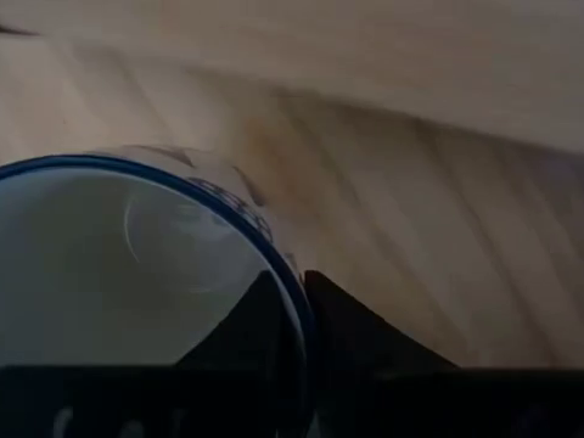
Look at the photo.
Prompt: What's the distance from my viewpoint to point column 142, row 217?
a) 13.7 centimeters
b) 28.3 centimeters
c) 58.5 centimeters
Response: a)

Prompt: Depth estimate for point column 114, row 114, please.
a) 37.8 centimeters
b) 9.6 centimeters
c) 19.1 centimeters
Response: c)

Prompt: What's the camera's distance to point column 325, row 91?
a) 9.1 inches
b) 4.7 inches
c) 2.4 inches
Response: b)

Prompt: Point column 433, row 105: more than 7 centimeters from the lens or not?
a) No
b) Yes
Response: b)

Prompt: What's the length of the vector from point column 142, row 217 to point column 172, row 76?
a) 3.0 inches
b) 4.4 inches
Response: a)

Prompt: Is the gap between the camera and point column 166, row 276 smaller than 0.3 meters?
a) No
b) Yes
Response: b)

